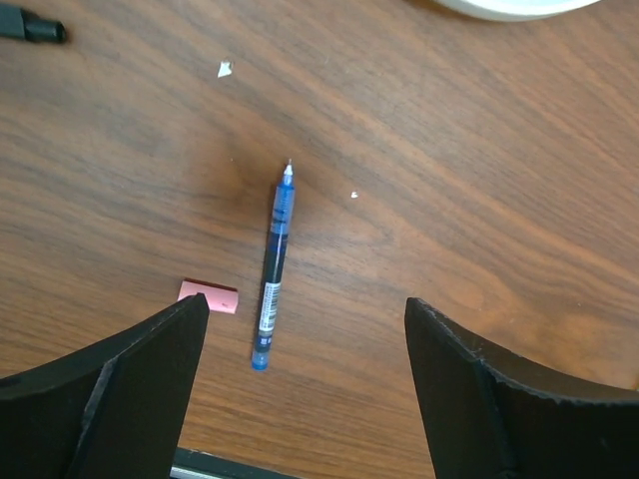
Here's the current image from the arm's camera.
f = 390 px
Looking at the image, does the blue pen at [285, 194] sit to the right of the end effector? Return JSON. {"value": false}
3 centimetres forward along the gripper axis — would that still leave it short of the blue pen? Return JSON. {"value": true}
